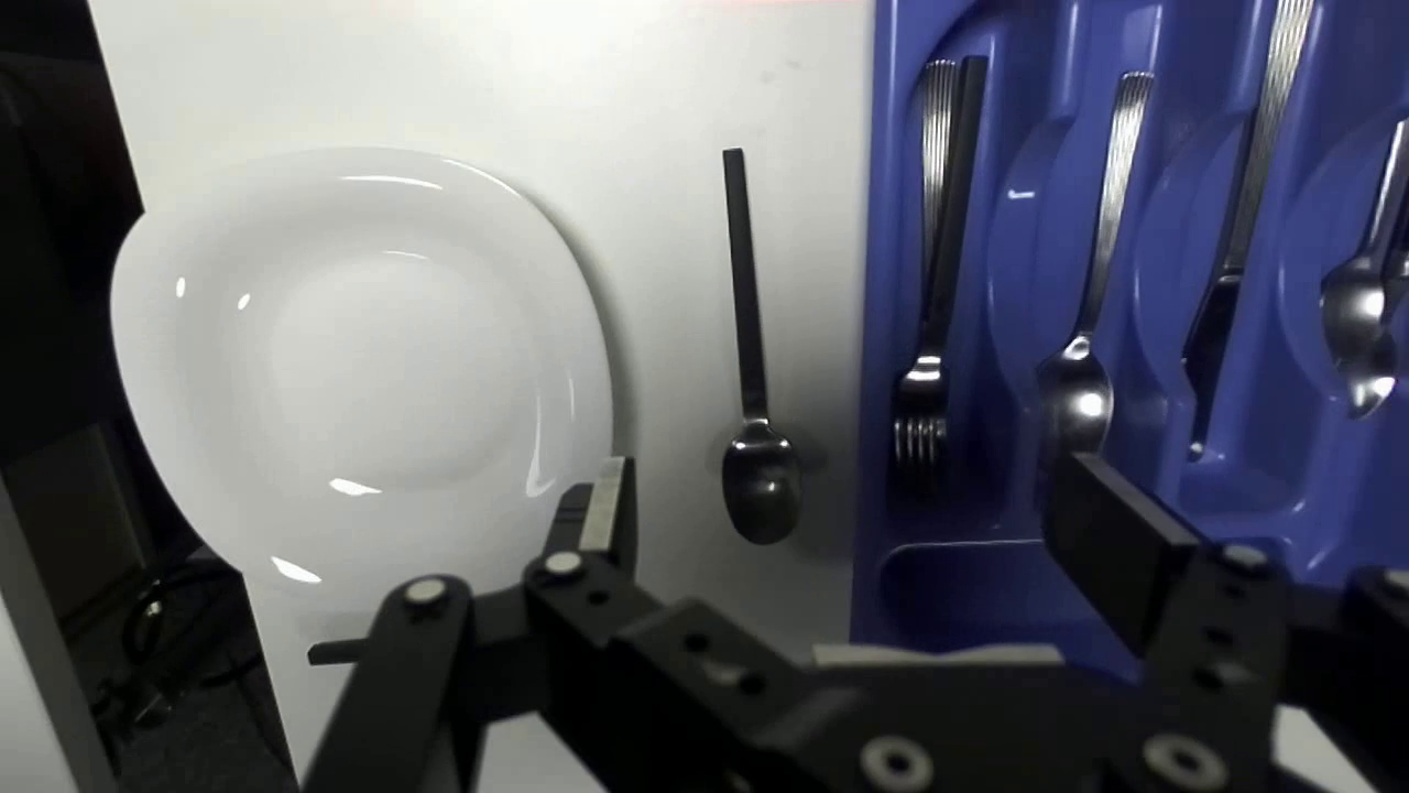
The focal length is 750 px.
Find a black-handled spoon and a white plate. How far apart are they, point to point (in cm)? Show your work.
Black-handled spoon: pixel (749, 332), depth ≈ 35.7 cm
White plate: pixel (369, 376), depth ≈ 36.6 cm
Gap in the image plane ≈ 18.5 cm
Depth gap = 36.6 - 35.7 = 0.9 cm
Straight-line distance = sqrt(gap in the image plane^2 + depth gap^2) = sqrt(18.5^2 + 0.9^2) = 18.5 cm
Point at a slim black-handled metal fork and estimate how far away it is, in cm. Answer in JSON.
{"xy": [947, 256], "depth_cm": 33.4}
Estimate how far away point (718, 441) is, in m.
0.381
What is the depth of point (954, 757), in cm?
7.2
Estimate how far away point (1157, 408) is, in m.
0.344
